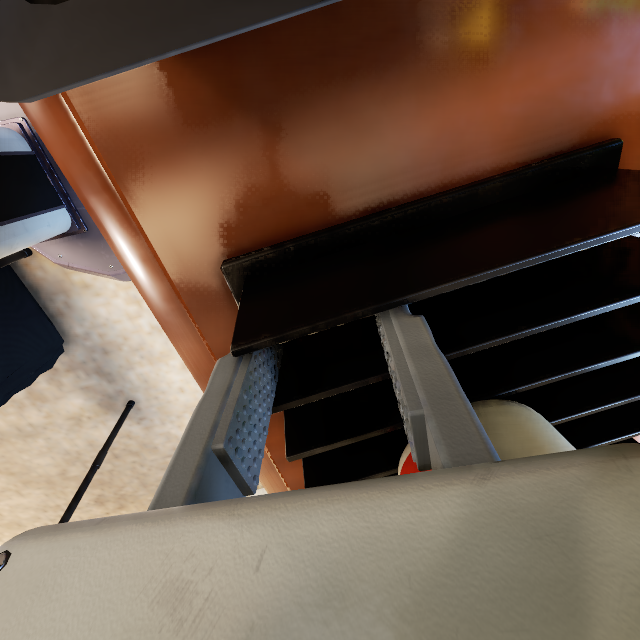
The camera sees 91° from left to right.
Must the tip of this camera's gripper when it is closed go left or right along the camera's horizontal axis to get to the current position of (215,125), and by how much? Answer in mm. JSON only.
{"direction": "left", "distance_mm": 45}

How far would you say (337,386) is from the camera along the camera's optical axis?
0.12 m

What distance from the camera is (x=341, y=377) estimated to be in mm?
119

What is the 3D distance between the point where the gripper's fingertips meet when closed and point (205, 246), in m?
0.06

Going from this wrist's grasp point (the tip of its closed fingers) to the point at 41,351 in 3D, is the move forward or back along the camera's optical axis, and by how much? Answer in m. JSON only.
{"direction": "forward", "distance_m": 0.841}

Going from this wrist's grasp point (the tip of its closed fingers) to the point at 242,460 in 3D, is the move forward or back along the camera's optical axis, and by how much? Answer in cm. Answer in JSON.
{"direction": "back", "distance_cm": 6.4}

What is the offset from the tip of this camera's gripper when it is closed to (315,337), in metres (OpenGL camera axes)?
(-0.004, -0.015, 0.000)

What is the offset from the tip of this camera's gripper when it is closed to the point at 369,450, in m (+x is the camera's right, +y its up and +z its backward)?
(0.023, -0.072, -0.008)

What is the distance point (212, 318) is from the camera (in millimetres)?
169

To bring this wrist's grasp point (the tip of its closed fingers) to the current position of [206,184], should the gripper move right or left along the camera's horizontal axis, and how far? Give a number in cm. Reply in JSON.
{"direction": "left", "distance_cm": 5.2}

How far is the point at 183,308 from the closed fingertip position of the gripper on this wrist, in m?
0.08

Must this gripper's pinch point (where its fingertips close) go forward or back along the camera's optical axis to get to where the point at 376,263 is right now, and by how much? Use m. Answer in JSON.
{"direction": "back", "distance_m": 0.019}

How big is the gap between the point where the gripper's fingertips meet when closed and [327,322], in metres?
0.05

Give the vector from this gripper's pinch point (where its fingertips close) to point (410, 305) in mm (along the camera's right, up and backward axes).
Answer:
(41, 0, -2)

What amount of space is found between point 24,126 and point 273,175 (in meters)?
0.80

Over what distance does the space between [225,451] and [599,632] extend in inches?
2.68

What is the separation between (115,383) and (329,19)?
142.3 centimetres

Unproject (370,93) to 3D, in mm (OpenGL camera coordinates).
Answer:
(21, 94, -129)

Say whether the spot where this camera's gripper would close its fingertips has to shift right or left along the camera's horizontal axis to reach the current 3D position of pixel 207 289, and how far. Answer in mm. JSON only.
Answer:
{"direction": "left", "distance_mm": 60}

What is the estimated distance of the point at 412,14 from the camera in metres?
0.12
